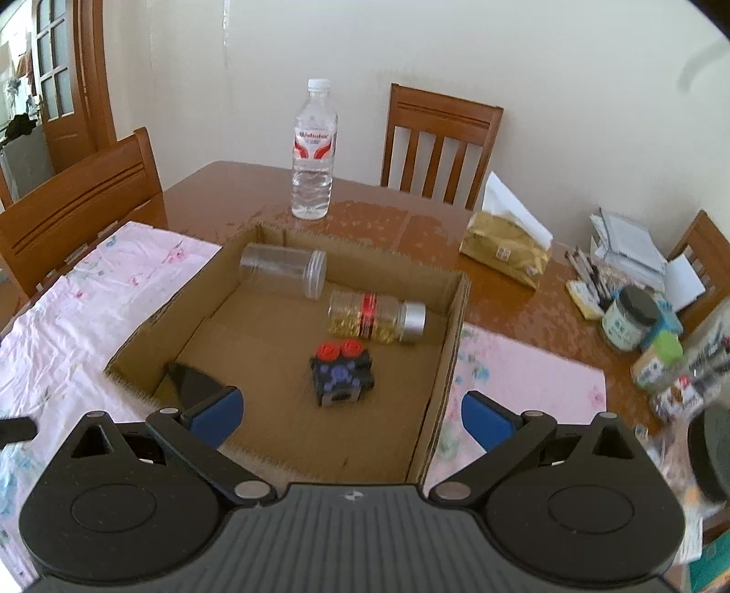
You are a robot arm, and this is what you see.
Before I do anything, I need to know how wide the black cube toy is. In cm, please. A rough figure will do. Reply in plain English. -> Just about 5 cm.
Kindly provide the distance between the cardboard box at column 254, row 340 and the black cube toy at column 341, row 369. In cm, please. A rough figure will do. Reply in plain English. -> Approximately 11 cm.
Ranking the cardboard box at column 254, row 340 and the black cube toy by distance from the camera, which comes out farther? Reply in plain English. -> The farther one is the cardboard box.
